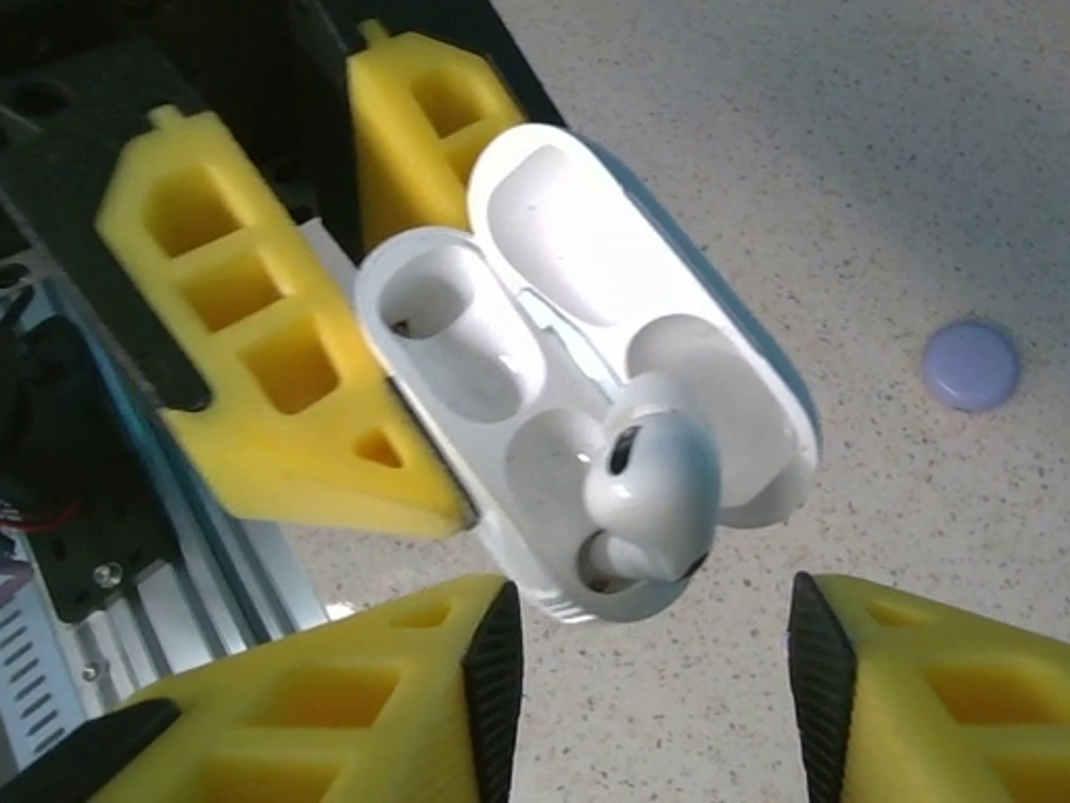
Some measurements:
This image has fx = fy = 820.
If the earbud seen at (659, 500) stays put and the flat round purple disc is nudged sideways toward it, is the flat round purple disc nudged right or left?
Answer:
left
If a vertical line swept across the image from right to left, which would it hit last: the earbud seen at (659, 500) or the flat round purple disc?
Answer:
the earbud
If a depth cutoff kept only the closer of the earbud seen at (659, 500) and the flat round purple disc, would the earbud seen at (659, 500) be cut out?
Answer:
no
